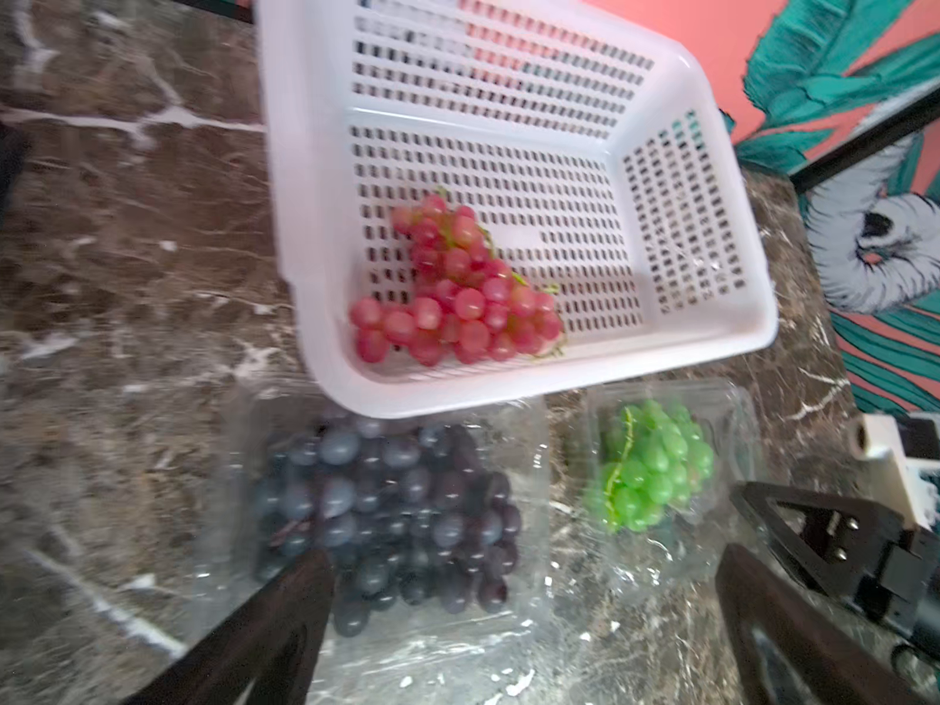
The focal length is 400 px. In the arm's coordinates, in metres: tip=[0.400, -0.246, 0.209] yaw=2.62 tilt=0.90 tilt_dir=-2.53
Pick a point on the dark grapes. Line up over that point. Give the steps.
Dark grapes: at (388, 506)
Going straight down, the gripper lands at: (403, 522)
Error right in the picture ≈ -0.009 m
Error up in the picture ≈ 0.008 m
Picture right, in the arm's axes = (cos(yaw), sin(yaw)) = (cos(2.62), sin(2.62)) = (-0.867, 0.498)
Picture up, in the arm's axes = (-sin(yaw), cos(yaw)) = (-0.498, -0.867)
Move = error right × picture right + error up × picture up = -0.009 × (-0.867, 0.498) + 0.008 × (-0.498, -0.867) = (0.004, -0.011) m
New position = tip + move = (0.400, -0.246) + (0.004, -0.011) = (0.404, -0.257) m
Distance to move = √(0.004² + (-0.011)²) = 0.012 m
Lined up before the move (within 0.02 m)? 0.012 < 0.02, so yes
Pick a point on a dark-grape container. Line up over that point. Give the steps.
Dark-grape container: at (535, 465)
Going straight down, the gripper lands at: (403, 522)
Error right in the picture ≈ 0.112 m
Error up in the picture ≈ 0.030 m
Picture right, in the arm's axes = (cos(yaw), sin(yaw)) = (cos(2.62), sin(2.62)) = (-0.867, 0.498)
Picture up, in the arm's axes = (-sin(yaw), cos(yaw)) = (-0.498, -0.867)
Move = error right × picture right + error up × picture up = 0.112 × (-0.867, 0.498) + 0.030 × (-0.498, -0.867) = (-0.112, 0.030) m
New position = tip + move = (0.400, -0.246) + (-0.112, 0.030) = (0.288, -0.216) m
Distance to move = √((-0.112)² + 0.030²) = 0.116 m
Lined up before the move (within 0.02 m)? 0.116 ≥ 0.02, so no
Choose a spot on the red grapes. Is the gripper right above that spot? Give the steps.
Red grapes: at (460, 292)
Going straight down, the gripper lands at: (403, 522)
Error right in the picture ≈ 0.022 m
Error up in the picture ≈ 0.121 m
Picture right, in the arm's axes = (cos(yaw), sin(yaw)) = (cos(2.62), sin(2.62)) = (-0.867, 0.498)
Picture up, in the arm's axes = (-sin(yaw), cos(yaw)) = (-0.498, -0.867)
Move = error right × picture right + error up × picture up = 0.022 × (-0.867, 0.498) + 0.121 × (-0.498, -0.867) = (-0.079, -0.094) m
New position = tip + move = (0.400, -0.246) + (-0.079, -0.094) = (0.321, -0.340) m
Distance to move = √((-0.079)² + (-0.094)²) = 0.123 m
Lined up (within 0.02 m)? 0.123 ≥ 0.02, so no
